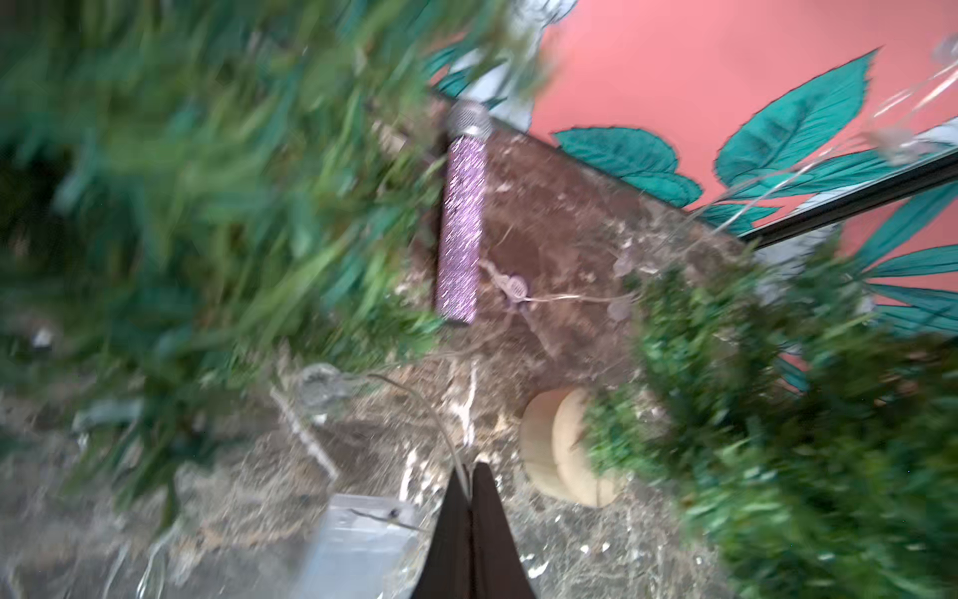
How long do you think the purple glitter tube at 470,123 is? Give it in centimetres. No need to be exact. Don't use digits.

Twenty-three centimetres

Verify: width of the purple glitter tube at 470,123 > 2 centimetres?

Yes

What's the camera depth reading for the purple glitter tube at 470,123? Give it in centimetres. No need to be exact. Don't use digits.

Thirty-six centimetres

